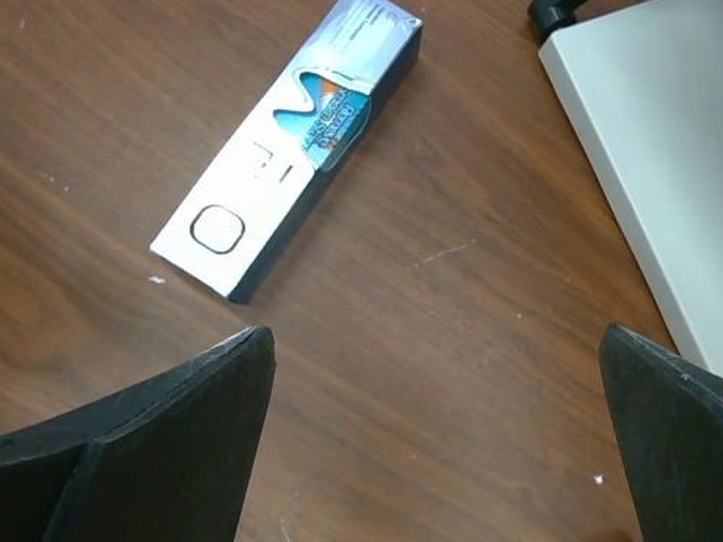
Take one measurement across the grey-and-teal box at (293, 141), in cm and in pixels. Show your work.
Real size ≈ 18.3 cm
Edge pixels: (196, 277), (392, 3)
Size in pixels = √((392 - 196)² + (277 - 3)²) = 337 px
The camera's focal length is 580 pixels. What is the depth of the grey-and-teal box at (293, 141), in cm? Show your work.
Depth = focal length × real size / size in pixels = 580 × 18.3 / 337 = 31.5 cm
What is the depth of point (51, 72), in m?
0.331
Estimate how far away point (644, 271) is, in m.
0.346
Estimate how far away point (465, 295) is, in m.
0.340
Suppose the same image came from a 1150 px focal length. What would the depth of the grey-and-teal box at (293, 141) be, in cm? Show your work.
Depth = focal length × real size / size in pixels = 1150 × 18.3 / 337 = 62.4 cm
